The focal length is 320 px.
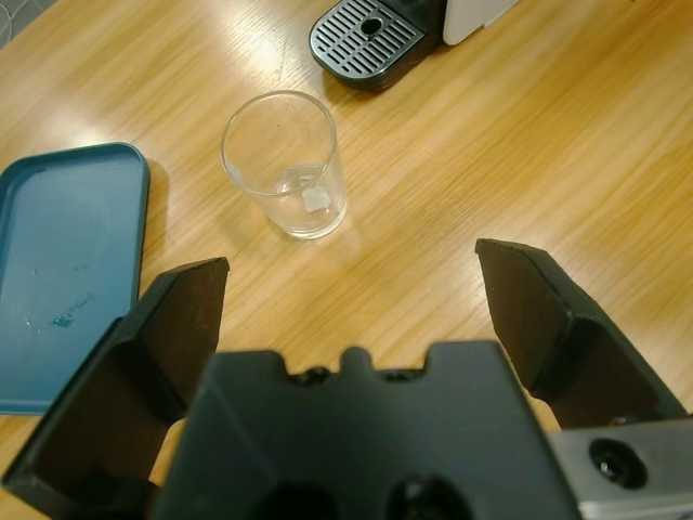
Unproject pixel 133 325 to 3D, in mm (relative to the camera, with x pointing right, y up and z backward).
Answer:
(-51, -10, -74)

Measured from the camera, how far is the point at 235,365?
0.056m

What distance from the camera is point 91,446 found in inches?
2.40

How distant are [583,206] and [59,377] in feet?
1.464

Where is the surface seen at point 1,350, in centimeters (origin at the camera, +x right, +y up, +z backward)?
(-31.6, -6.2, -27.7)

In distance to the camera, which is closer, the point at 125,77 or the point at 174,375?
the point at 174,375

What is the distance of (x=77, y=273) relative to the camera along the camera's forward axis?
0.284 metres

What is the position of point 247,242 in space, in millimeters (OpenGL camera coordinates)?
(-90, 33, -274)

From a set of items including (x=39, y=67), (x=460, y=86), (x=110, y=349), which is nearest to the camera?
(x=110, y=349)

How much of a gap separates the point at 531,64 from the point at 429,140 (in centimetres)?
11.2

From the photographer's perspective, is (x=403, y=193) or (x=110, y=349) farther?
(x=403, y=193)

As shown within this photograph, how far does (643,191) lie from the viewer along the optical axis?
243 mm

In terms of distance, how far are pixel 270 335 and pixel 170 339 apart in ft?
0.577

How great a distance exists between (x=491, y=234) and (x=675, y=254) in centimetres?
13.2

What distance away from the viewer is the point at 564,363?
0.079m

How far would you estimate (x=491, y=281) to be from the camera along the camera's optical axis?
0.363 ft

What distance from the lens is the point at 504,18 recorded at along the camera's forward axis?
0.288 metres

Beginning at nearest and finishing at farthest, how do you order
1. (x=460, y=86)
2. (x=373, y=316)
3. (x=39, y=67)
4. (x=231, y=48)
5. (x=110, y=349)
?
(x=110, y=349)
(x=373, y=316)
(x=460, y=86)
(x=231, y=48)
(x=39, y=67)

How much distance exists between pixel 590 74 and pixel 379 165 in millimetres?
195

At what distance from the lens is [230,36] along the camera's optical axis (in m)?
0.322

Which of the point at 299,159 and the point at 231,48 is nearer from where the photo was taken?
the point at 299,159

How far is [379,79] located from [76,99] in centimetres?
32.0

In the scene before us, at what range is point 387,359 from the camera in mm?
242
